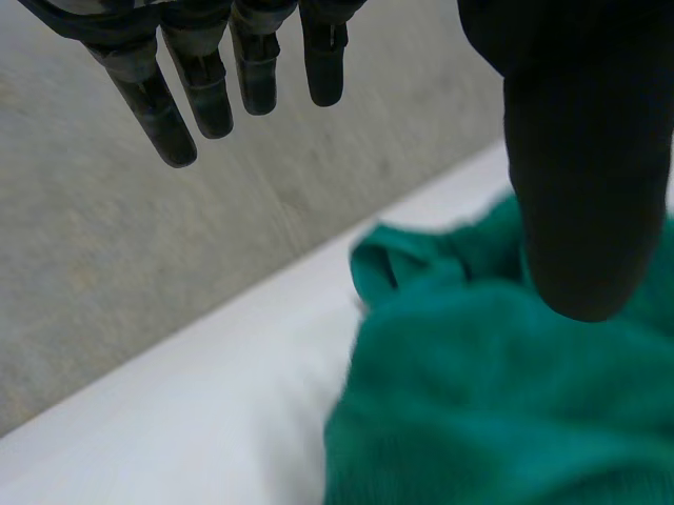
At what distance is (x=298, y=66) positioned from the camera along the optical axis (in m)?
0.67

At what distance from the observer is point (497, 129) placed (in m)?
0.85

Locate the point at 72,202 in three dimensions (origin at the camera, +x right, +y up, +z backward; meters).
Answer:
(-0.379, 0.077, -0.585)

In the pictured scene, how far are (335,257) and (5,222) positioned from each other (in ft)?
1.54

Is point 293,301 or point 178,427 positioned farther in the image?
point 293,301

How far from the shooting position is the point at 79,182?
58.3 cm

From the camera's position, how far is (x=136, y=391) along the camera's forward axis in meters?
0.55

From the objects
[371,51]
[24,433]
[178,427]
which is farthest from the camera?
[371,51]

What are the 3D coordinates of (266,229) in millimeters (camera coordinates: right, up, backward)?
(-120, 44, -699)

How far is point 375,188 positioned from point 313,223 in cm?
13.5

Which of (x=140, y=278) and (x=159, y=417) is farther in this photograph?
(x=140, y=278)

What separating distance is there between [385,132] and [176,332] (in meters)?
0.50

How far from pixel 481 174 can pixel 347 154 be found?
24.5cm

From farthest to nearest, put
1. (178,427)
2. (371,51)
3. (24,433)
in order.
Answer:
(371,51) → (24,433) → (178,427)

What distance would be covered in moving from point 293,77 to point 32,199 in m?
0.42

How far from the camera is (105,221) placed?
60.5 cm

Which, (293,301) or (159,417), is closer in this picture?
(159,417)

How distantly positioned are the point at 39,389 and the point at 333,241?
50.8 centimetres

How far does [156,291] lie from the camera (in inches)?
25.59

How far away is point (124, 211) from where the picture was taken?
24.12 inches

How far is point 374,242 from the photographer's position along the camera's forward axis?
43.0cm

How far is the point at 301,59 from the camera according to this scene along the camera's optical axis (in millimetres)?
669

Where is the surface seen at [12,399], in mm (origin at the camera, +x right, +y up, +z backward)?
(-478, -211, -602)
